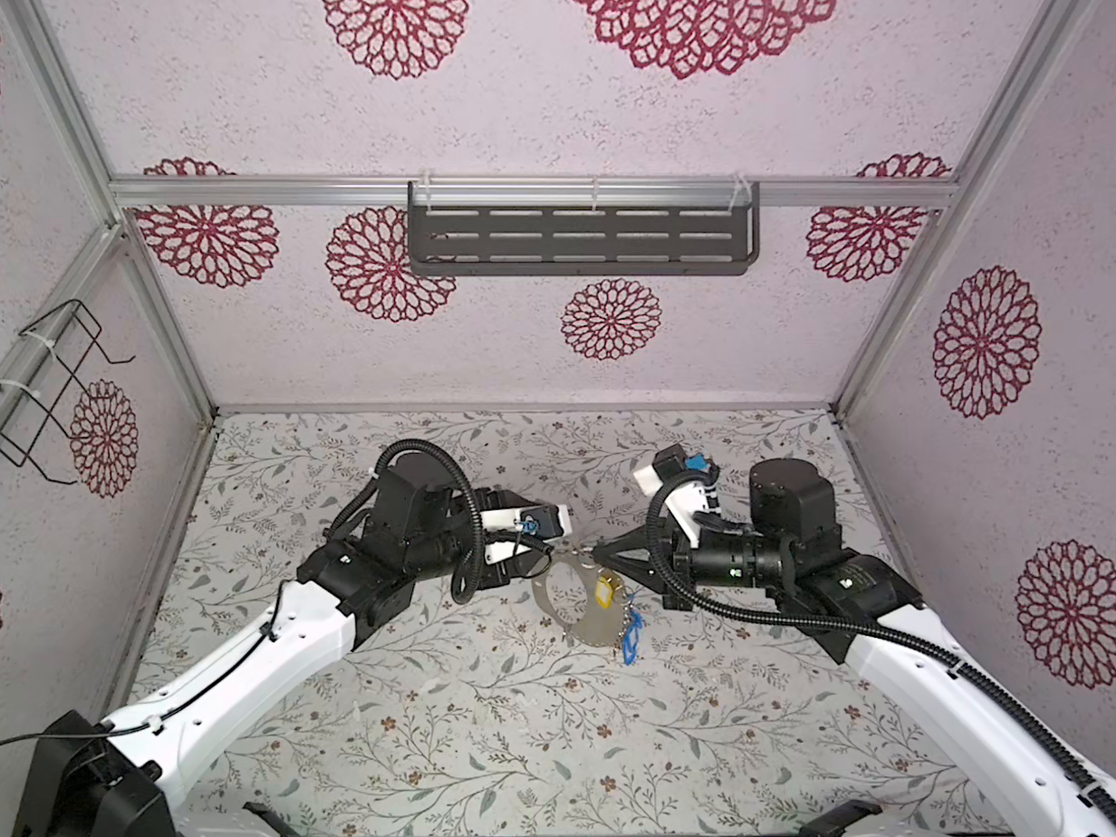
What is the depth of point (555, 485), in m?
1.133
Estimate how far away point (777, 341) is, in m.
1.180
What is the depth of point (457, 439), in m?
1.197
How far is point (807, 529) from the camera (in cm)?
56.8
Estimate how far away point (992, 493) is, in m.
0.935
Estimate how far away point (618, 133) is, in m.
0.905
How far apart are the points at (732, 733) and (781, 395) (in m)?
0.673
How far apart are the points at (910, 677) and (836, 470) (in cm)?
73.3
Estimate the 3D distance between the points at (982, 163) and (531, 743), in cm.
97.3
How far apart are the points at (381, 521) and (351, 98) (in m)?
0.598
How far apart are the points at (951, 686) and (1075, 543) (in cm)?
48.8
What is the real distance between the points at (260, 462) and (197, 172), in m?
0.463
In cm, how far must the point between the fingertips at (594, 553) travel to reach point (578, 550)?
1.9
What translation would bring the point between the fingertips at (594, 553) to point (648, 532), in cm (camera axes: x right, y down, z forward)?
4.7, -2.6, -3.7
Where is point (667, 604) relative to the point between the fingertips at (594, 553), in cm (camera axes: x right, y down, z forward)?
6.0, 4.1, -5.9
